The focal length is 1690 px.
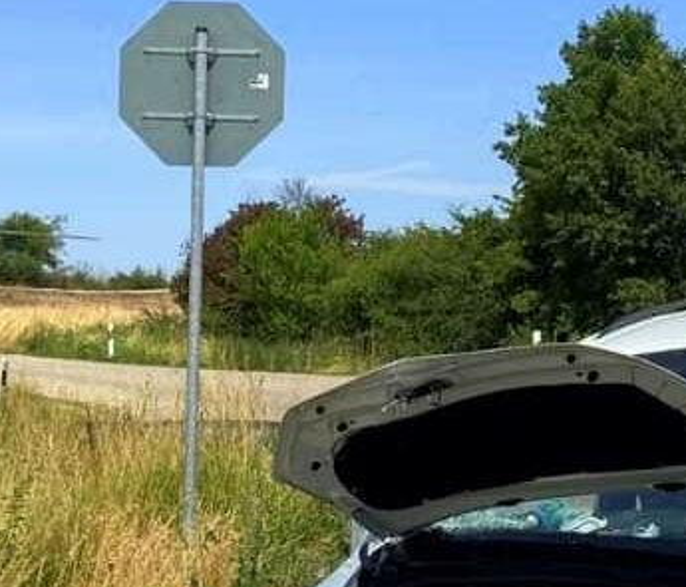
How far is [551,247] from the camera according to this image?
39.4 metres

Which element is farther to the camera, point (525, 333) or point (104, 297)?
point (104, 297)

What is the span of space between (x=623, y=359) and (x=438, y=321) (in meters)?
37.7

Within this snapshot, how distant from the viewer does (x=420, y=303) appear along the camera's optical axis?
140 ft

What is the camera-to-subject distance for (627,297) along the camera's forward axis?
36.4 metres

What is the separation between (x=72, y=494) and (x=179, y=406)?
4093mm

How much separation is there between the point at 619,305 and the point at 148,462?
27.7m

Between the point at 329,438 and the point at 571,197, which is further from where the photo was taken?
the point at 571,197

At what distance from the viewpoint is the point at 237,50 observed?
8.71 metres

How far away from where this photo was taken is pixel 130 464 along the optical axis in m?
10.3

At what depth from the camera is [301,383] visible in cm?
1752

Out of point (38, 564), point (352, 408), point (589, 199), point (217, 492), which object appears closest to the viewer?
point (352, 408)

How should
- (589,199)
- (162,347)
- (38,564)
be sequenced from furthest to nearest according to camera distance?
1. (162,347)
2. (589,199)
3. (38,564)

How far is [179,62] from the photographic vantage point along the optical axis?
8.73 m

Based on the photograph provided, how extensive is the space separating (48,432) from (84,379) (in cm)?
1178

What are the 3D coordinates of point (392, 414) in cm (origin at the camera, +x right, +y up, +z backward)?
(14, -33, -459)

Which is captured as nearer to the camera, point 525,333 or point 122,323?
point 525,333

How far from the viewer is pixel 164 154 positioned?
8802 mm

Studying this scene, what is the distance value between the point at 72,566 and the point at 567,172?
30.7 m

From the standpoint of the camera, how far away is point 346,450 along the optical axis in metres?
4.85

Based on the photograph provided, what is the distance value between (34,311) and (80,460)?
51386 mm

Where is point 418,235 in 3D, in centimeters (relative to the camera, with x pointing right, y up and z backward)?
(209, 158, -4676)

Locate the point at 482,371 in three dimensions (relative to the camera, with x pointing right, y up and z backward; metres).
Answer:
(0.36, -0.20, -4.35)
